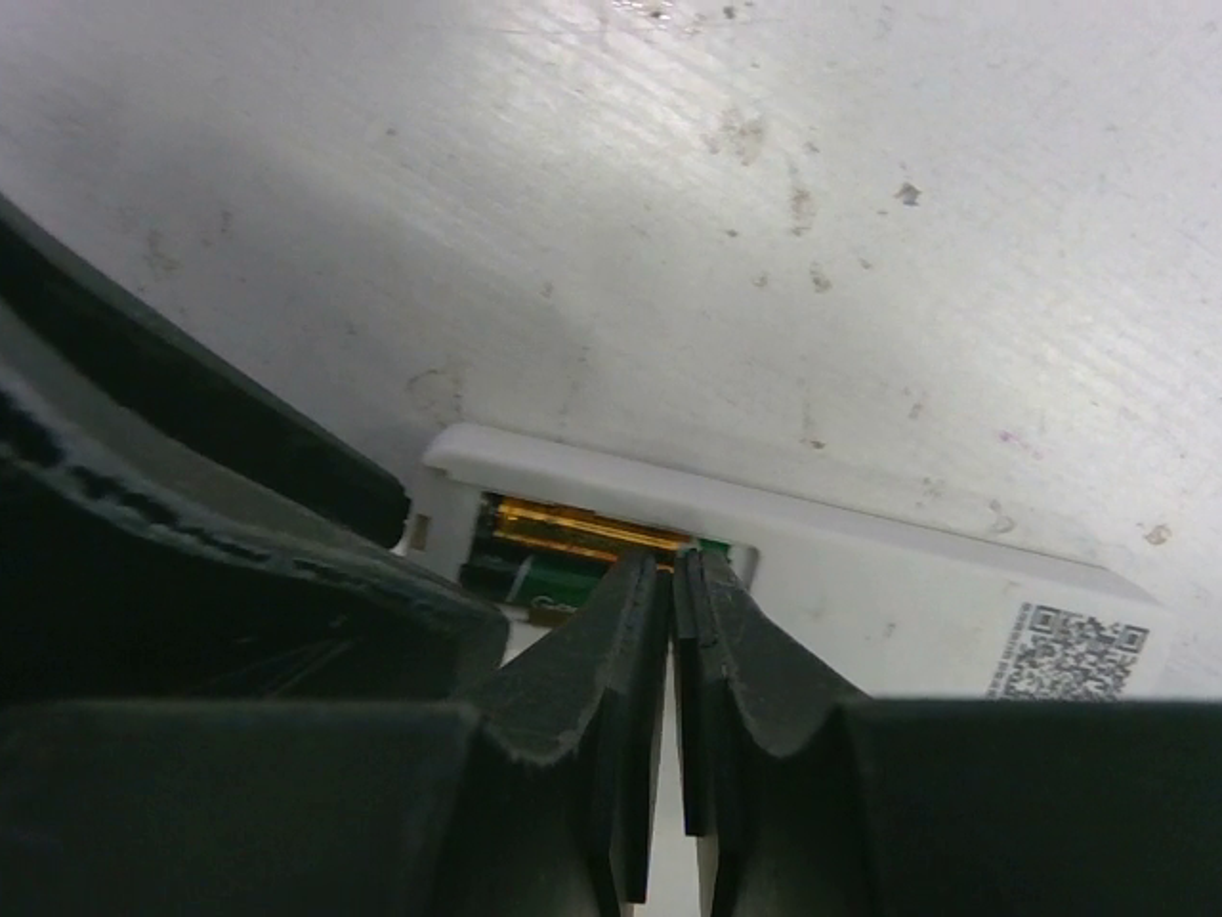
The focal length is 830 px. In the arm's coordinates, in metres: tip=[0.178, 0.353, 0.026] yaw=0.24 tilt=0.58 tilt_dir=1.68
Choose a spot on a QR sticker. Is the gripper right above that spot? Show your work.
QR sticker: at (1068, 660)
Going straight down, the gripper lands at: (666, 558)
Error right in the image ≈ 0.078 m
Error up in the image ≈ -0.024 m
Image right, in the arm's axes = (cos(yaw), sin(yaw)) = (cos(0.24), sin(0.24)) = (0.971, 0.238)
Image up, in the arm's axes = (-sin(yaw), cos(yaw)) = (-0.238, 0.971)
Move = error right × image right + error up × image up = 0.078 × (0.971, 0.238) + (-0.024) × (-0.238, 0.971) = (0.081, -0.005) m
New position = tip + move = (0.178, 0.353) + (0.081, -0.005) = (0.259, 0.348) m
Length of the move = √(0.081² + (-0.005)²) = 0.081 m
Lined up (within 0.02 m)? 0.081 ≥ 0.02, so no
